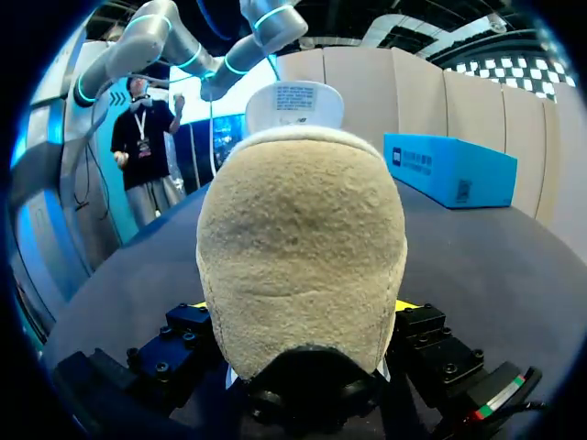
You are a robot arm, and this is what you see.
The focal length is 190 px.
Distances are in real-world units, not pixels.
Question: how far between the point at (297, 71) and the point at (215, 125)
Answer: It comes to 1.06 metres.

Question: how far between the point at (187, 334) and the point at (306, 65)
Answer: It comes to 2.09 metres.

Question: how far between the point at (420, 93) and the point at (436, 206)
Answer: It comes to 1.84 metres.

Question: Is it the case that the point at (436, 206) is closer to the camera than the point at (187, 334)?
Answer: no

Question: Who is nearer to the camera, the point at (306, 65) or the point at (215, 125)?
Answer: Looks like the point at (306, 65).

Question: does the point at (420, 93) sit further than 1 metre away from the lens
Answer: yes

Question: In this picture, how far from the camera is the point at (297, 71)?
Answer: 1.45 metres.

